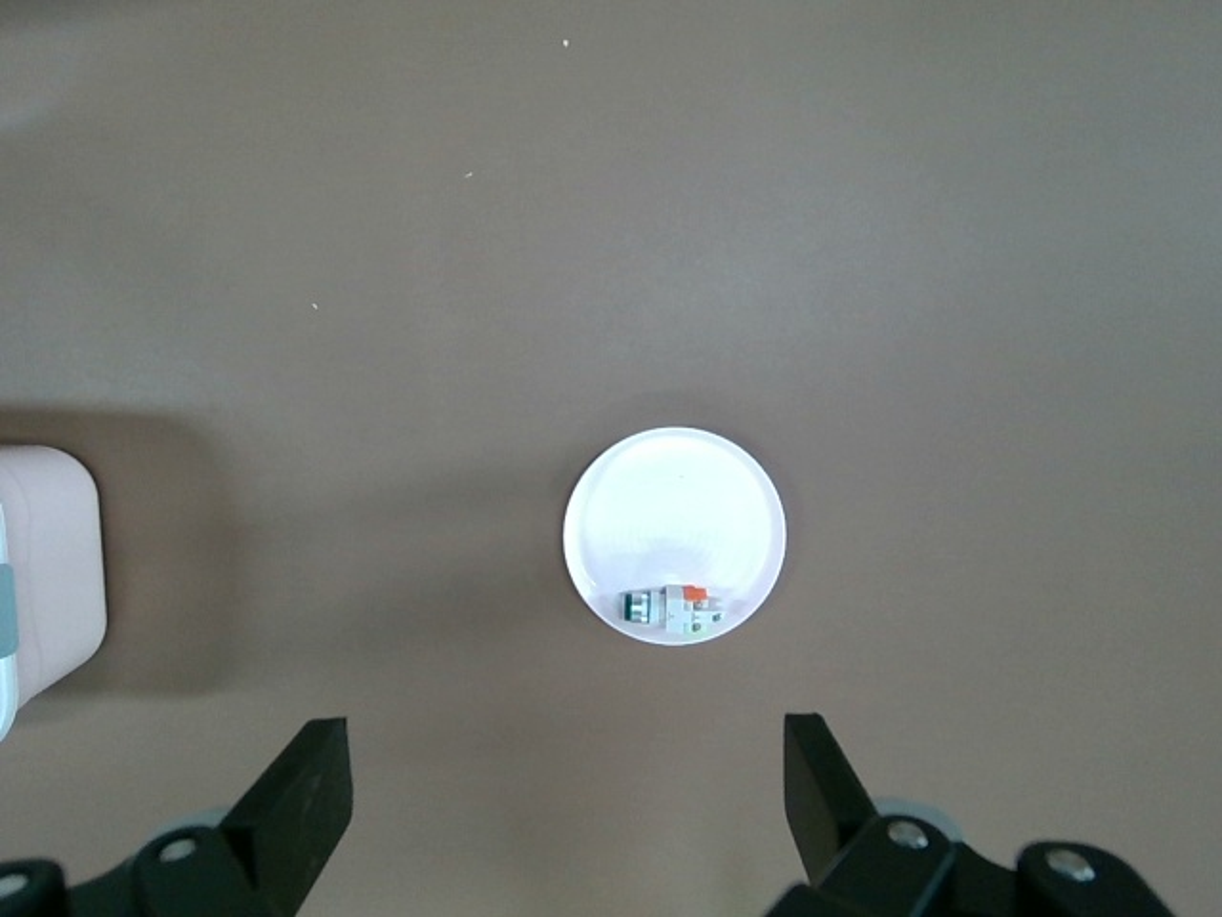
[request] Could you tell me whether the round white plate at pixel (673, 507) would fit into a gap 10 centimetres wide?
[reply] no
